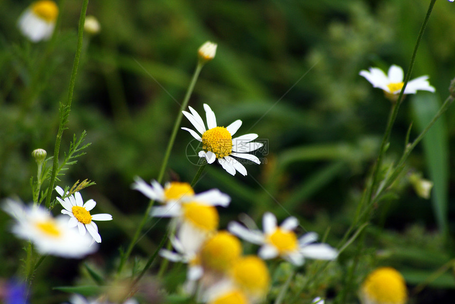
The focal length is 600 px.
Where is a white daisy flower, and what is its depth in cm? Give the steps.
Position in the image: (283, 240)
Edge pixels: (228, 226), (336, 255)
Apparent size = √((336 - 228)² + (255 - 226)²) = 112 px
True size ≈ 3.0 cm
Distance = focal length · true size / apparent size = 600 · 3.0 / 112 = 16.1 cm
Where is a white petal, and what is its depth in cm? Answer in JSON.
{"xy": [212, 197], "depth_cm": 15.2}
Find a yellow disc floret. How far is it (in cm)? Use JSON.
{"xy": [220, 251], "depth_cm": 12.6}
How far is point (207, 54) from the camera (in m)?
0.20
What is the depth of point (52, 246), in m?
0.12
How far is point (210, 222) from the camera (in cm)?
13.2
